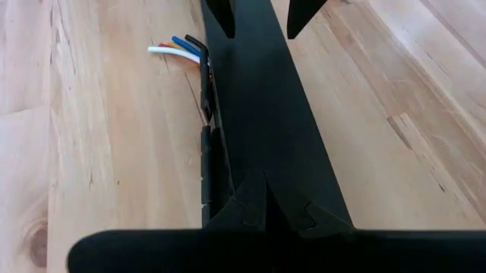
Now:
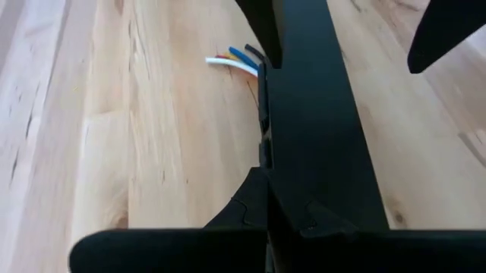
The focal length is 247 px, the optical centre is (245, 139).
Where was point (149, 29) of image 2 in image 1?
[75, 19]
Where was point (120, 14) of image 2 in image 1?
[40, 1]
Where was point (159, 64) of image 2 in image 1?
[87, 56]
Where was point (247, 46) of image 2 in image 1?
[187, 36]
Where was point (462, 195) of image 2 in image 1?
[391, 175]
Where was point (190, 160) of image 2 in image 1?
[122, 159]
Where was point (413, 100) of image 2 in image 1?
[347, 87]
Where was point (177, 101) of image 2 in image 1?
[107, 96]
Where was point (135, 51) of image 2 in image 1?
[58, 42]
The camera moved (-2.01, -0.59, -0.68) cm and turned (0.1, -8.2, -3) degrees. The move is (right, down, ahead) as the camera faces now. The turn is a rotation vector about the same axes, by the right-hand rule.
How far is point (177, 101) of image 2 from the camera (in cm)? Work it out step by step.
Same point in image 1: (107, 96)
Lens distortion: small
With the camera's turn undone = (107, 96) rotated by (-0.1, 8.2, 3) degrees = (152, 93)
Shift in x = 152 - 177 = -25 px
Pixels from centre = 152 - 245 = -93 px
Depth = (focal length * move right - pixels from centre * move ahead) / shift = (247 * (-2.01) - (-93) * (-0.68)) / (-25) = (-496.47 - 63.24) / (-25) = -559.71 / (-25) = 22.4 cm
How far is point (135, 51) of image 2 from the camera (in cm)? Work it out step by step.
Same point in image 1: (58, 42)
Lens distortion: small
With the camera's turn undone = (58, 42) rotated by (-0.1, 8.2, 3) degrees = (113, 43)
Shift in x = 113 - 135 = -22 px
Pixels from centre = 113 - 245 = -132 px
Depth = (focal length * move right - pixels from centre * move ahead) / shift = (247 * (-2.01) - (-132) * (-0.68)) / (-22) = (-496.47 - 89.76) / (-22) = -586.23 / (-22) = 26.6 cm
